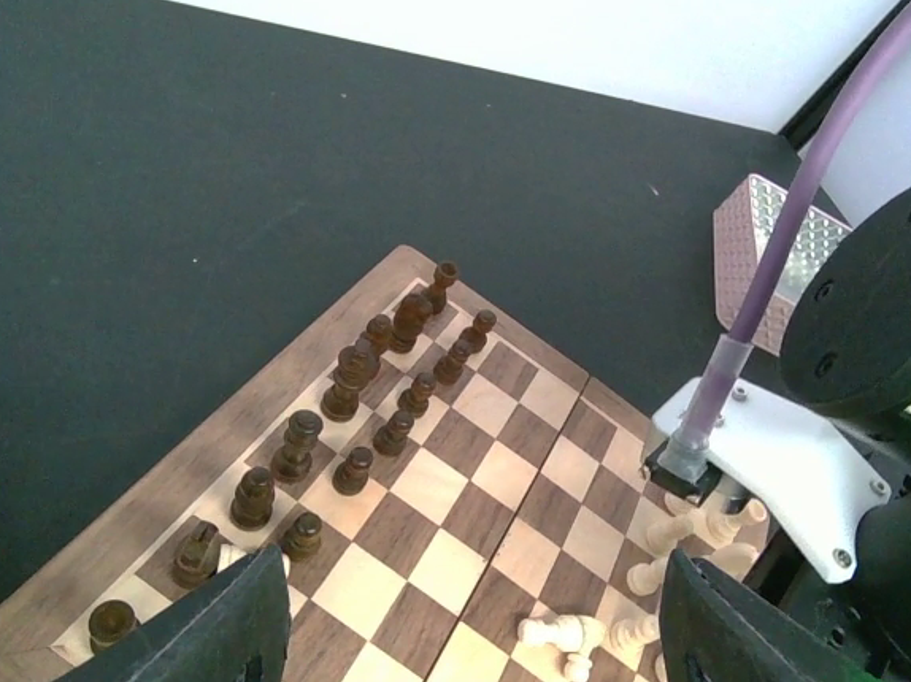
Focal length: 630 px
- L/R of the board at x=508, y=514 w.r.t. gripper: Right
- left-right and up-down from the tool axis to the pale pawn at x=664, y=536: 9.8 centimeters to the right, then 15.0 centimeters down
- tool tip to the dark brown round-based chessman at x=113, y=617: 16.4 centimeters
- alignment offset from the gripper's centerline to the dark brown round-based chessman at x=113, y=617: 11.9 centimeters to the left, then 8.6 centimeters down
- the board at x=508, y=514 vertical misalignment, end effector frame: 12.7 centimeters down
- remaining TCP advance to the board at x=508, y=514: 18.0 centimeters
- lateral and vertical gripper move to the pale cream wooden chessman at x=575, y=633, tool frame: 4.3 centimeters to the right, then 15.2 centimeters down
